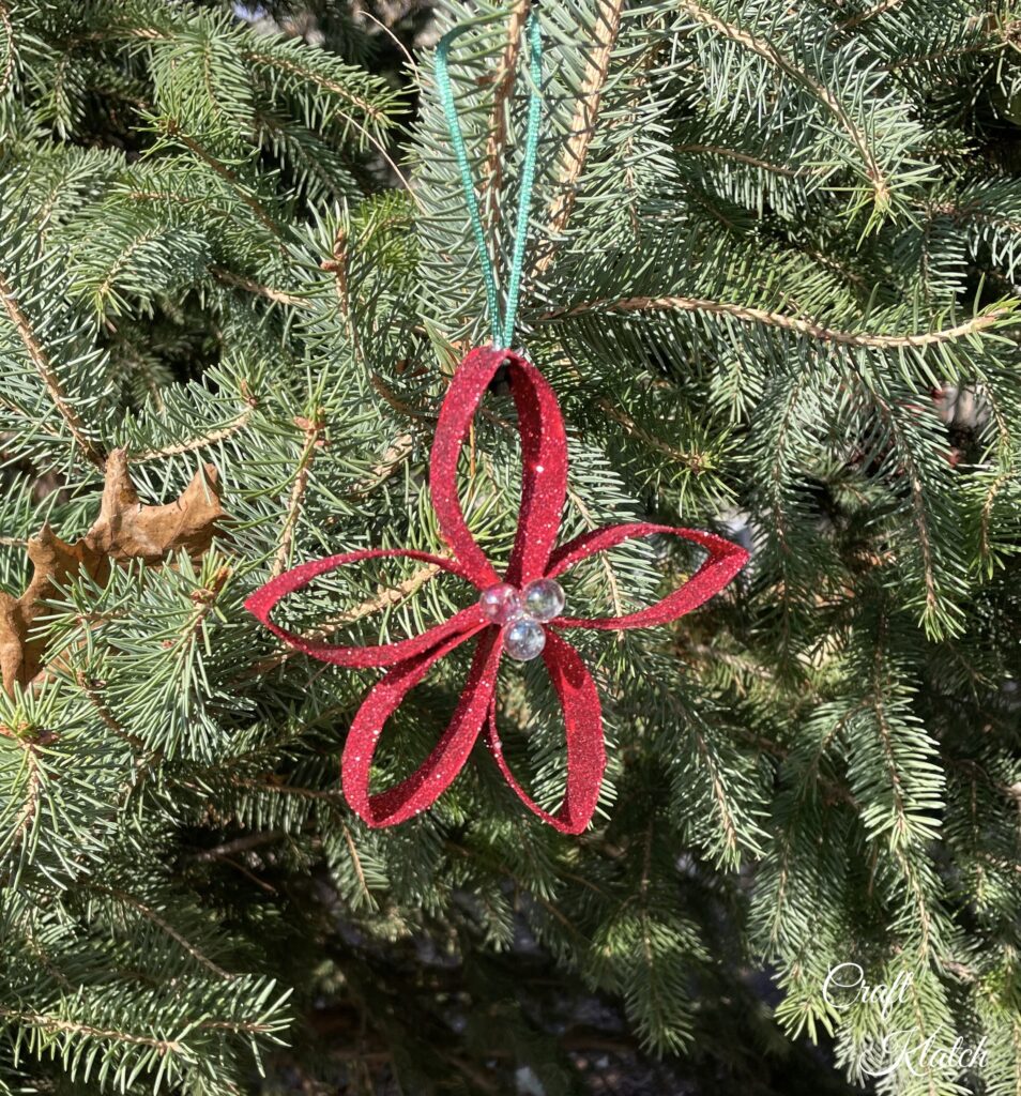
object width the brown twig at pixel 778,320 ... 0.4 centimeters
longest extent of the teal ribbon hanger ... 8.1 centimeters
sensor-to-brown twig at pixel 778,320 distance ... 48.4 centimeters
breadth of the bead cluster at flower center ... 2.1 centimeters
